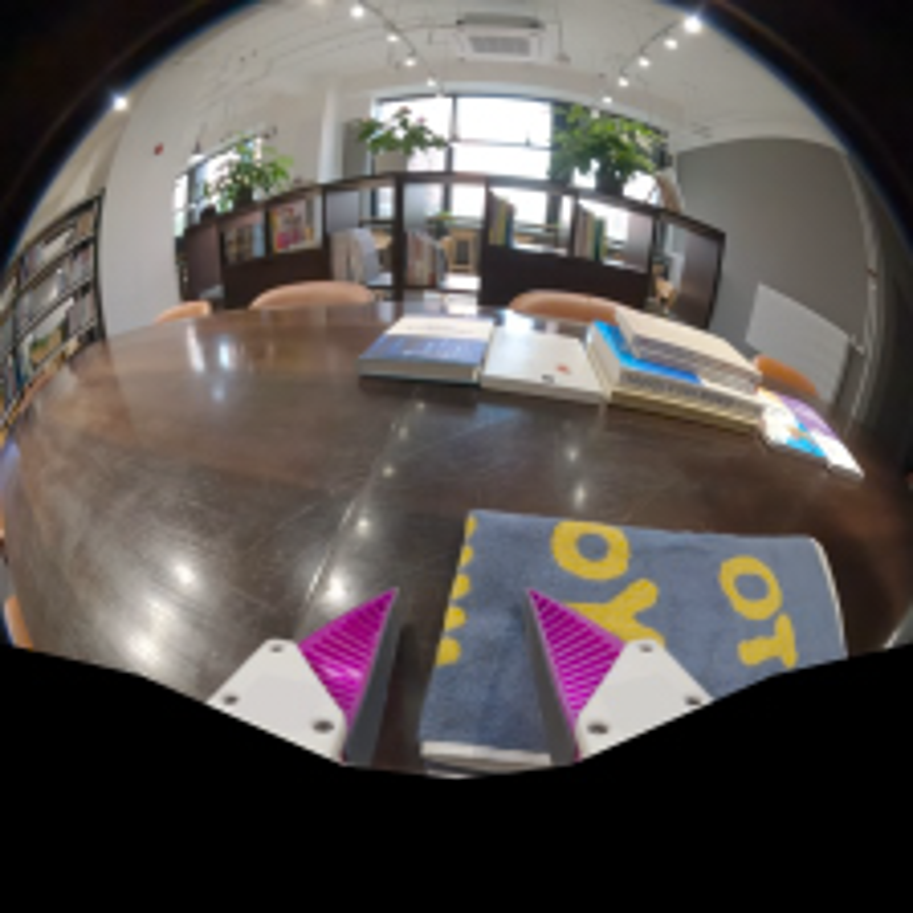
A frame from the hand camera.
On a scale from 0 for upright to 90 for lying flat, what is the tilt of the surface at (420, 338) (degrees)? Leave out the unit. 89
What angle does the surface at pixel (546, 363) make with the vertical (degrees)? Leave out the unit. 89
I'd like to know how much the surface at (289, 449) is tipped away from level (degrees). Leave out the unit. 0
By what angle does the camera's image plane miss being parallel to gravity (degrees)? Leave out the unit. 38
